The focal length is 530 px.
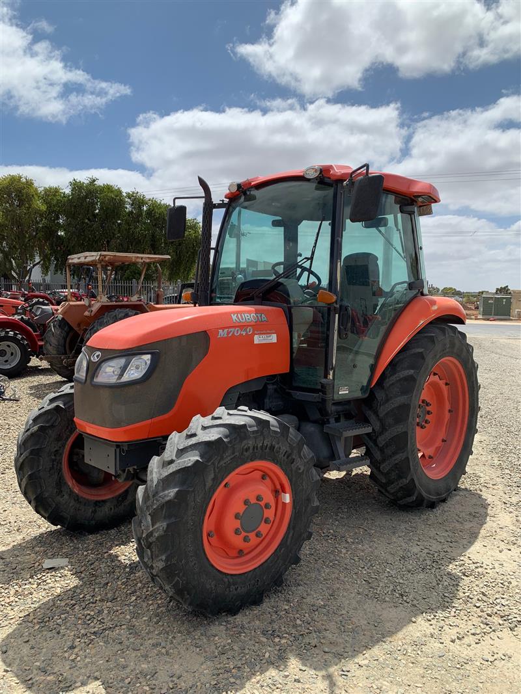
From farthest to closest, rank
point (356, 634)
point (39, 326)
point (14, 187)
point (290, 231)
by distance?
point (14, 187) > point (39, 326) > point (290, 231) > point (356, 634)

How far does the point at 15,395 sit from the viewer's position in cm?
821

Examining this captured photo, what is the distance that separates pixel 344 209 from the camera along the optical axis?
11.5ft

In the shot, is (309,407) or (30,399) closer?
(309,407)

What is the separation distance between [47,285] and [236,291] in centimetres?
2171

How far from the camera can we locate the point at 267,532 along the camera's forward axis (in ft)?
9.46

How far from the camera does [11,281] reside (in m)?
25.2

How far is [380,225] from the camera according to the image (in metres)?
3.91

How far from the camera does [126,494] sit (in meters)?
3.74

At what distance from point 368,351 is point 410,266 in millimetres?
880

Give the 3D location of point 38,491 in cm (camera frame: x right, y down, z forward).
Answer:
(-141, 92, 336)

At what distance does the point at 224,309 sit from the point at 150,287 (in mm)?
19345

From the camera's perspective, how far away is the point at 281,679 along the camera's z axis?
231 cm

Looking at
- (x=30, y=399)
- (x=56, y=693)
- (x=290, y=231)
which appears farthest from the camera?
(x=30, y=399)

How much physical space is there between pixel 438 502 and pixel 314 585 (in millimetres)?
1592

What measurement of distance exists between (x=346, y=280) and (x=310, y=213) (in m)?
0.52

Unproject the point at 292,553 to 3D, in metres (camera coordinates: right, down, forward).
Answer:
(0.18, 1.14, 2.91)

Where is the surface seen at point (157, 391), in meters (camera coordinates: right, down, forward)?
(-0.56, 0.25, 2.91)

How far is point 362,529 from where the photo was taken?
3.78 meters

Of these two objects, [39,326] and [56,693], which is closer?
[56,693]

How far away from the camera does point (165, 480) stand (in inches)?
97.8

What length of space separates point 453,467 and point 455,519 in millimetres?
527

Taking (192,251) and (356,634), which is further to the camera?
(192,251)
